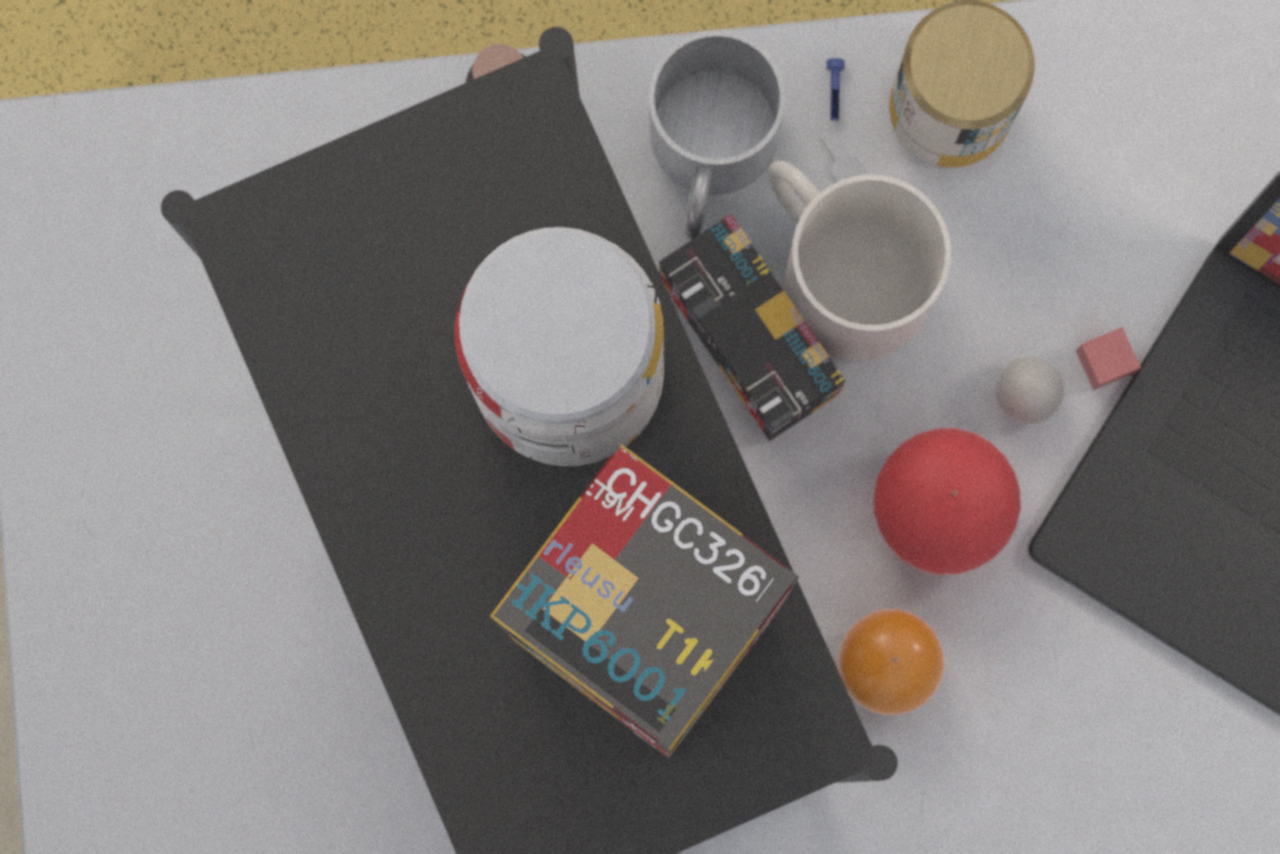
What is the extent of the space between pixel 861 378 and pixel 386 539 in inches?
24.03

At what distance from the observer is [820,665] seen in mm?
1133

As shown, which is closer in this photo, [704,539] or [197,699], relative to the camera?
[704,539]

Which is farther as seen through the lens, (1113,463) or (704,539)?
(1113,463)

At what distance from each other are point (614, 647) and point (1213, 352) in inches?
32.96

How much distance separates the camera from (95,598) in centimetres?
168.8

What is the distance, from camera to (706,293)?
1646 mm

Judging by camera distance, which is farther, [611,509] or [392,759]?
[392,759]

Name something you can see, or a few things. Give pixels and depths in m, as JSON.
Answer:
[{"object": "block", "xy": [1107, 358], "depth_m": 1.675}, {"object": "can", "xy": [961, 83], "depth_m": 1.610}]

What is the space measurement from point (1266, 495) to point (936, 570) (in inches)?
8.03

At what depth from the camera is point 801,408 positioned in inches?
64.47

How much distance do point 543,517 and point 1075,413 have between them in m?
0.631

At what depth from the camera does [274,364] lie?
115.0 centimetres

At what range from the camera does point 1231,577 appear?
1.672 metres

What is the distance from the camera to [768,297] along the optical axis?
1646 millimetres

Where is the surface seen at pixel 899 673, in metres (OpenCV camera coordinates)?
(0.146, 0.139, 1.624)

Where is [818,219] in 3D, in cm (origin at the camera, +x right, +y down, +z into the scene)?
(10.3, -12.0, 166.3)

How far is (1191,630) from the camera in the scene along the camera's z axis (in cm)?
166.8
